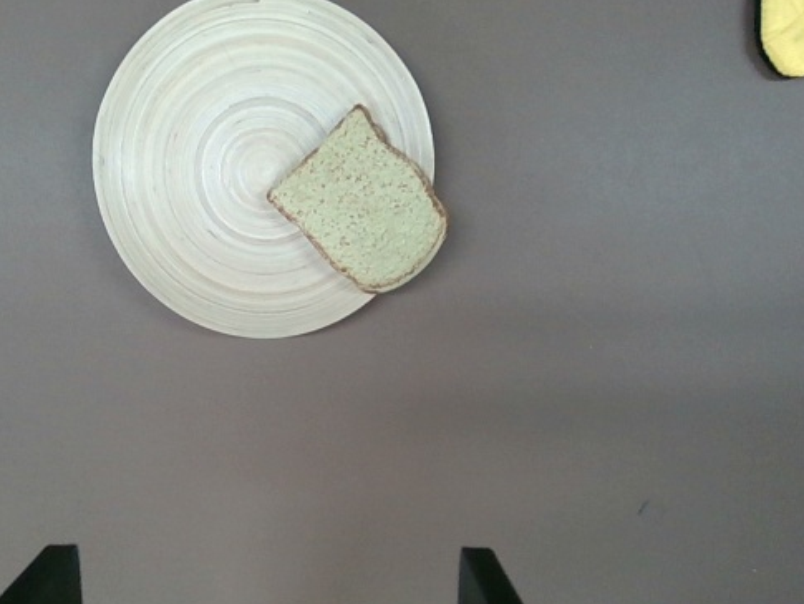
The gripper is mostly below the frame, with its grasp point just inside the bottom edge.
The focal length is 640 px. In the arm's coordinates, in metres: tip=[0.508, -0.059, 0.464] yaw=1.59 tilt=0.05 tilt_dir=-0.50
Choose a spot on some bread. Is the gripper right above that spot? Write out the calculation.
Bread: pixel (358, 198)
Spot straight below the gripper: (313, 341)
Error right in the picture ≈ 0.044 m
Error up in the picture ≈ 0.132 m
Picture right, in the arm's axes = (cos(yaw), sin(yaw)) = (cos(1.59), sin(1.59)) = (-0.019, 1.000)
Picture up, in the arm's axes = (-sin(yaw), cos(yaw)) = (-1.000, -0.019)
Move = error right × picture right + error up × picture up = 0.044 × (-0.019, 1.000) + 0.132 × (-1.000, -0.019) = (-0.133, 0.041) m
Goal = tip + move = (0.508, -0.059) + (-0.133, 0.041) = (0.375, -0.018) m
Length of the move = √((-0.133)² + 0.041²) = 0.139 m
Lined up (within 0.02 m)? 0.139 ≥ 0.02, so no
